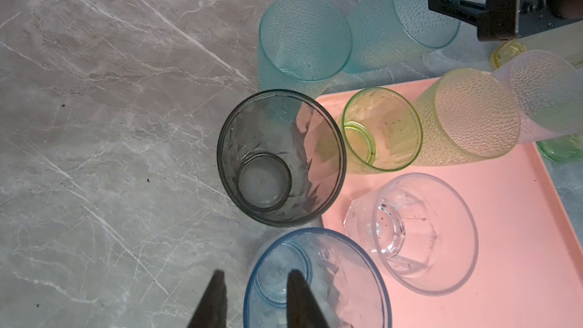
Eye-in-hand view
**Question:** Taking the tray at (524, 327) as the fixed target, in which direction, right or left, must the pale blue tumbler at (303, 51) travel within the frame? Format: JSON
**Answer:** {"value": "right"}

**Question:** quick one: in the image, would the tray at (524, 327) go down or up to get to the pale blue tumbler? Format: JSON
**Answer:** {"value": "up"}

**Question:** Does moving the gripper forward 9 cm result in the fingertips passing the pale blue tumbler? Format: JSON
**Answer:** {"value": false}

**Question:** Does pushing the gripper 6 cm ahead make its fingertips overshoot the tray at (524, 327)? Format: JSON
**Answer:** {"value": false}

